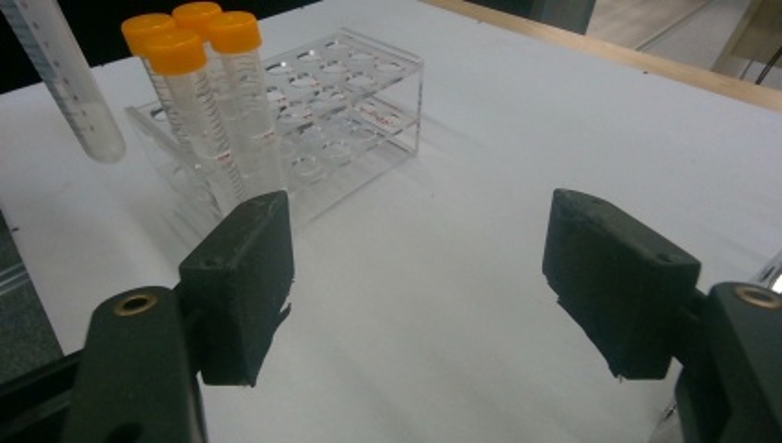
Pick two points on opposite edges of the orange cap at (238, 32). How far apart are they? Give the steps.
Physical span: about 1.9 cm
Edges: (209, 32), (259, 32)
Span in pixels = 259 - 209 = 50 px
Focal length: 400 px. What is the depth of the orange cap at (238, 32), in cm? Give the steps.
Depth = focal length * physical span / span in pixels = 400 * 1.9 / 50 = 15.2 cm
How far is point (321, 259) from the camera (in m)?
0.231
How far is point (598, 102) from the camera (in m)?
0.354
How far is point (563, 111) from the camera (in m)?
0.343
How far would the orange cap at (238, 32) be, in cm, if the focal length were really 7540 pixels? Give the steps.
Depth = focal length * physical span / span in pixels = 7540 * 1.9 / 50 = 286.5 cm
